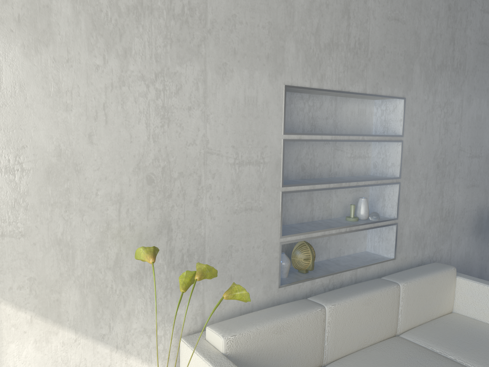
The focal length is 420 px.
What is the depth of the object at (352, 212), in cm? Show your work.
Edge pixels: (352, 204), (352, 221)
Physical size ≈ 10.4 cm
Apparent size = 221 - 204 = 17 px
Depth = focal length * physical size / apparent size = 420 * 10.4 / 17 = 256.9 cm
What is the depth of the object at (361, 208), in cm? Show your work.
Edge pixels: (362, 197), (362, 220)
Physical size ≈ 13.6 cm
Apparent size = 220 - 197 = 23 px
Depth = focal length * physical size / apparent size = 420 * 13.6 / 23 = 248.3 cm
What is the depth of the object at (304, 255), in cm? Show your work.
Edge pixels: (303, 240), (303, 273)
Physical size ≈ 17.7 cm
Apparent size = 273 - 240 = 33 px
Depth = focal length * physical size / apparent size = 420 * 17.7 / 33 = 225.3 cm
